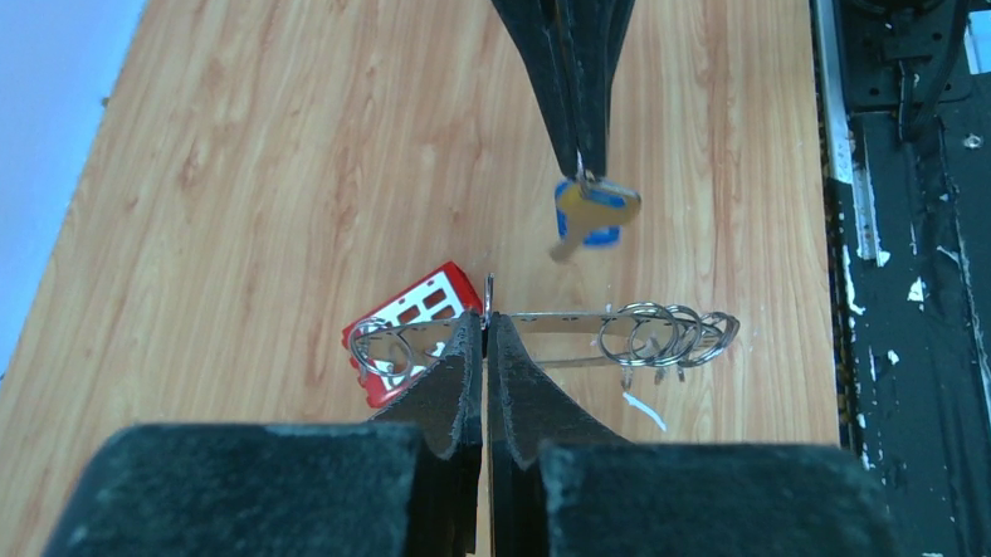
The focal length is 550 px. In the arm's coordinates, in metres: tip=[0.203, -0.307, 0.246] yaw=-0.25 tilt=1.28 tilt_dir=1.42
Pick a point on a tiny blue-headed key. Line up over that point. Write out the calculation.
Tiny blue-headed key: pixel (596, 209)
Where the gripper would land: (600, 409)
Offset right in the picture ≈ 0.031 m
Offset up in the picture ≈ 0.038 m
Picture right, in the arm's axes = (cos(yaw), sin(yaw)) = (cos(-0.25), sin(-0.25)) = (0.969, -0.247)
Picture up, in the arm's axes = (-sin(yaw), cos(yaw)) = (0.247, 0.969)
Move = offset right · picture right + offset up · picture up = 0.031 · (0.969, -0.247) + 0.038 · (0.247, 0.969) = (0.039, 0.029) m
Target = tip + move = (0.203, -0.307) + (0.039, 0.029) = (0.242, -0.278) m
Distance to move = √(0.039² + 0.029²) = 0.049 m
Lined up already (within 0.02 m)? 0.049 ≥ 0.02, so no
